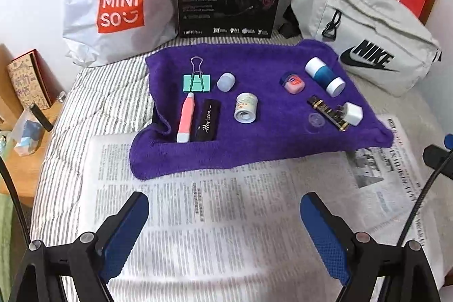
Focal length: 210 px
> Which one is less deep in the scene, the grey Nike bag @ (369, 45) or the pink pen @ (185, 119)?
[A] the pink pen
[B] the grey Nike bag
[A] the pink pen
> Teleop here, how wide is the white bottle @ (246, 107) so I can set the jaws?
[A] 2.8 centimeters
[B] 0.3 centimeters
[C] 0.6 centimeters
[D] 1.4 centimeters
[A] 2.8 centimeters
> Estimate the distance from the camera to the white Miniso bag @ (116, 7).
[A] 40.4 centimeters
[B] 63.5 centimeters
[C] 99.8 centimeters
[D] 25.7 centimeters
[D] 25.7 centimeters
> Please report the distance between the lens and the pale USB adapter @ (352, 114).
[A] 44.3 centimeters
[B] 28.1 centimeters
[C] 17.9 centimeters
[B] 28.1 centimeters
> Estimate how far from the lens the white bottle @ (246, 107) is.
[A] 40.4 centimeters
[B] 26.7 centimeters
[B] 26.7 centimeters
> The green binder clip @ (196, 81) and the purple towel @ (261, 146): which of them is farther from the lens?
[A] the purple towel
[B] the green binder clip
[B] the green binder clip
